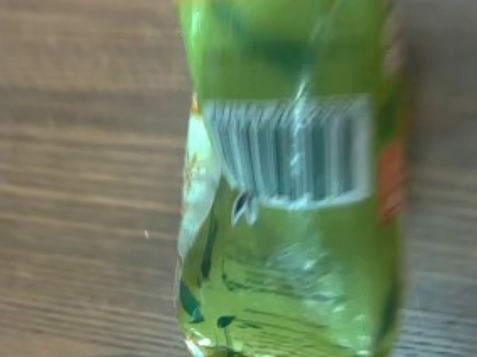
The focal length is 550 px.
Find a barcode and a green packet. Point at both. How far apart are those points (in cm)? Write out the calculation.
Barcode: at (295, 143), depth ~ 10.9 cm
Green packet: at (289, 293), depth ~ 11.9 cm
Gap in the image plane ~ 3.1 cm
Depth gap = 11.9 - 10.9 = 1.0 cm
Straight-line distance = sqrt(gap in the image plane**2 + depth gap**2) = sqrt(3.1**2 + 1.0**2) = 3.3 cm
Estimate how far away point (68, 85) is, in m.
0.17
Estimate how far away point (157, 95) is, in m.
0.16
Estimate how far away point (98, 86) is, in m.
0.16
